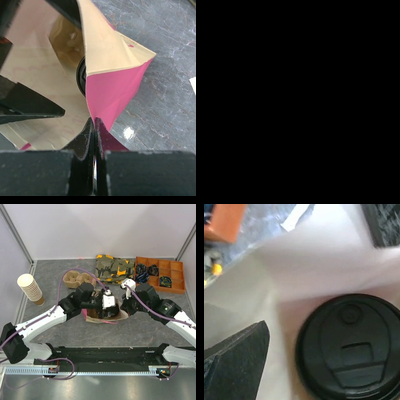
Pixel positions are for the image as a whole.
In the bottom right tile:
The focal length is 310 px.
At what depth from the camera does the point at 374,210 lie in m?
0.102

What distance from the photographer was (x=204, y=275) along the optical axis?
0.462 metres

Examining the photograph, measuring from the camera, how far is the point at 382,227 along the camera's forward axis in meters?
0.109

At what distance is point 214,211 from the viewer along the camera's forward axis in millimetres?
441

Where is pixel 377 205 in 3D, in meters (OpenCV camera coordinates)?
(0.025, -0.032, 0.099)

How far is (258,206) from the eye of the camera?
0.477m

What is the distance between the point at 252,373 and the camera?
13.5 cm

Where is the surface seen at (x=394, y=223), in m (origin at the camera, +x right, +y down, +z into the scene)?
(0.035, -0.030, 0.111)

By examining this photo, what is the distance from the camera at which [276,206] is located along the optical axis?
461mm

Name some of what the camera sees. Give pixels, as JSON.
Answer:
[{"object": "takeout coffee", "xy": [357, 355]}]

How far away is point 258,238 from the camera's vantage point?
1.522 feet
